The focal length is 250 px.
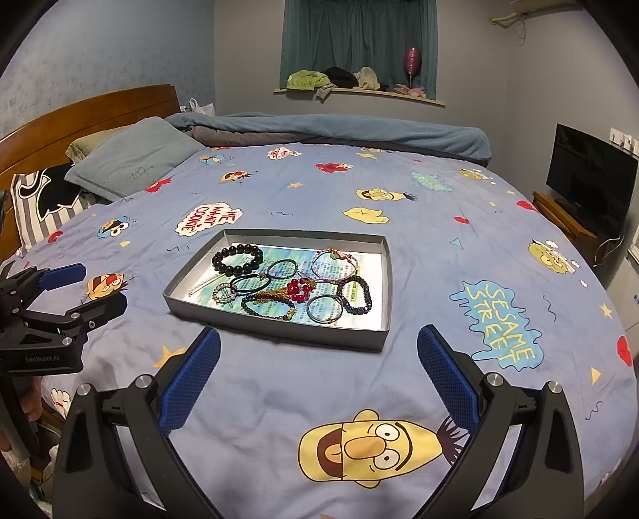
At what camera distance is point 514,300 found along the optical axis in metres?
0.291

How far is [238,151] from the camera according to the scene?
1037 mm

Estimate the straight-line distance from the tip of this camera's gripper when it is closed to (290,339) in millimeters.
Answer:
152

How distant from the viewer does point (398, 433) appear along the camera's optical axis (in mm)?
180

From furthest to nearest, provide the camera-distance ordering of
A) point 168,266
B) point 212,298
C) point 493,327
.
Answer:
1. point 168,266
2. point 212,298
3. point 493,327

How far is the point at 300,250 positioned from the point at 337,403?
267 millimetres

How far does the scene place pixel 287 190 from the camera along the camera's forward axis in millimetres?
653

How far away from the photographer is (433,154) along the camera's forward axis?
1032 millimetres

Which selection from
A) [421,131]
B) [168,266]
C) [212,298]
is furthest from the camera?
[421,131]

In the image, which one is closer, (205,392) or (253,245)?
(205,392)

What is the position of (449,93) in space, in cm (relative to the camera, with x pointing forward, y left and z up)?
(165.2, -124.9, 157.9)

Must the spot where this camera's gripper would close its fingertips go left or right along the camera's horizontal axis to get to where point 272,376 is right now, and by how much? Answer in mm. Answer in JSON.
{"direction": "left", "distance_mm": 47}

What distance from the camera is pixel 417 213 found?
1.718 ft

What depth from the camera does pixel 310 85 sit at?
1.814 m

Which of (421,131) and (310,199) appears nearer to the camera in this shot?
(310,199)

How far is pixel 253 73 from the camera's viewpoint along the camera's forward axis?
1.830m

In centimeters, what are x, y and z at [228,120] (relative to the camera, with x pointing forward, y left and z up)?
(117.0, 50.2, 80.3)

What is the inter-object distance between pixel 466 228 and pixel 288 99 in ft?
7.254

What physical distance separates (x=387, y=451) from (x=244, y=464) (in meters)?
0.131

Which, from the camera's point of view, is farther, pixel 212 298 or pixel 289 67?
pixel 289 67

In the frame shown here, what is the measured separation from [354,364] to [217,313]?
0.167 metres

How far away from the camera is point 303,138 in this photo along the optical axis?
44.99 inches

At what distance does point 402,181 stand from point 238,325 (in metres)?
0.652

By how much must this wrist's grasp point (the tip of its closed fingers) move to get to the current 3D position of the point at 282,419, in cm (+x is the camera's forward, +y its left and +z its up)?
(6.8, 3.4, -11.3)

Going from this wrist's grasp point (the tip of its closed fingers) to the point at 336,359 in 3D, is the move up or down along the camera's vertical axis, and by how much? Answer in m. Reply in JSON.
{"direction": "down", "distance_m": 0.067}

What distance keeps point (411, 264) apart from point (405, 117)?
7.141ft

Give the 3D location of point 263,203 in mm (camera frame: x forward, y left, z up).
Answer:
(593, 132, 147)
